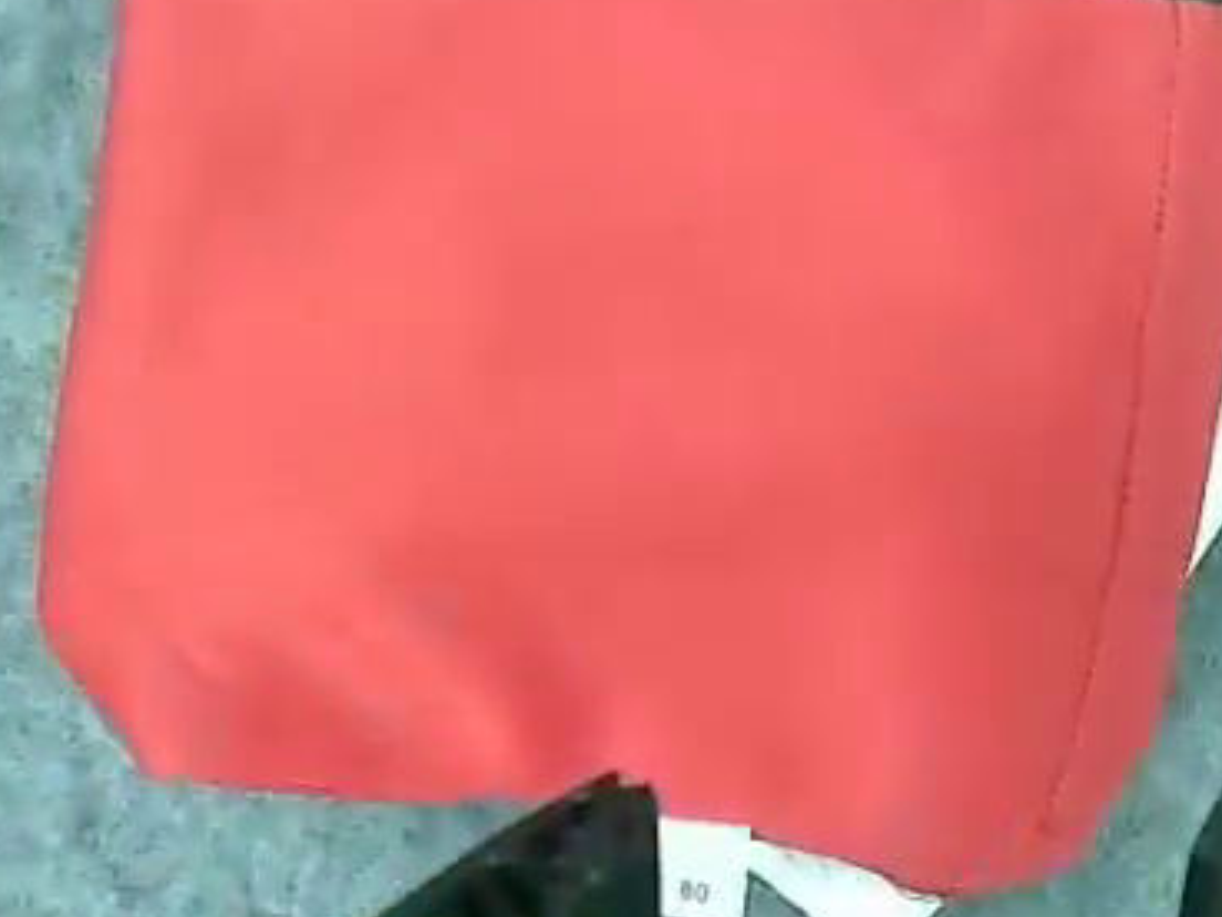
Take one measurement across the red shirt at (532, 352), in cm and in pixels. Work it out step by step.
True span ≈ 16.5 cm
Endpoints: (84, 286), (1211, 454)
Span in pixels = √((1211 − 84)² + (454 − 286)²) = 1139 px
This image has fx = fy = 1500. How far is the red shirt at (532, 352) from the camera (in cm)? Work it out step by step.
Depth = focal length × true span / span in pixels = 1500 × 16.5 / 1139 = 21.7 cm
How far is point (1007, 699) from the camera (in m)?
0.225
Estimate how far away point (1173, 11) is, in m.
0.223
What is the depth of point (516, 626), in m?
0.211
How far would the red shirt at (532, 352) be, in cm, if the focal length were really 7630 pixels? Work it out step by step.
Depth = focal length × true span / span in pixels = 7630 × 16.5 / 1139 = 110.5 cm
